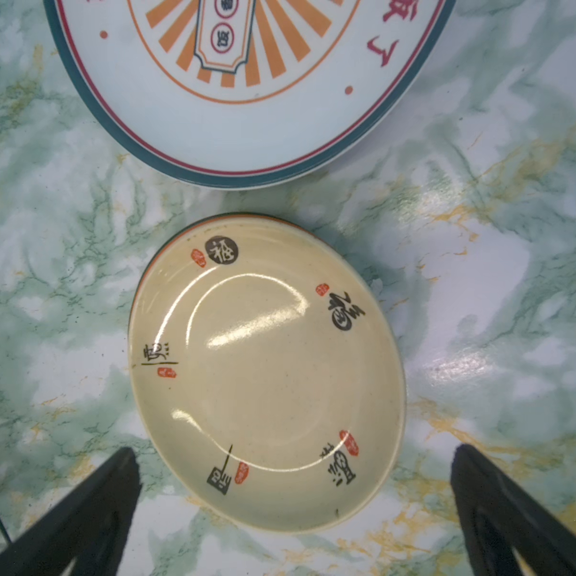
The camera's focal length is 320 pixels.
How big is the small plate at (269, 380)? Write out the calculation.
True size: about 15.2 cm
Edge pixels: (198, 222), (333, 524)
Size in the image = sqrt((333 - 198)^2 + (524 - 222)^2) = 331 px
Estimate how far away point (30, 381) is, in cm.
24.7
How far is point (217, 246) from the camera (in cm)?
16.5
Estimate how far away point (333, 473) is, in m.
0.163
